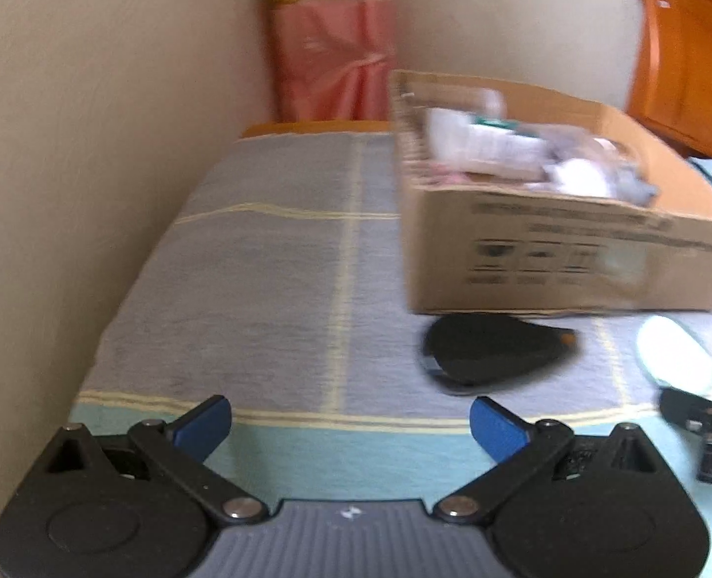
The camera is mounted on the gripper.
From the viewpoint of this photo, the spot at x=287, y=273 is 211 millimeters away.
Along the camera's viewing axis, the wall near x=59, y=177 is 181 millimeters out.
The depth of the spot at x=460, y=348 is 161 millimeters.
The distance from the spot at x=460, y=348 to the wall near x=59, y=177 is 273 millimeters.
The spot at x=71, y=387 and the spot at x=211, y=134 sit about 346 millimeters from each other.
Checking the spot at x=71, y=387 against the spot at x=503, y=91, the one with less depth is the spot at x=71, y=387.
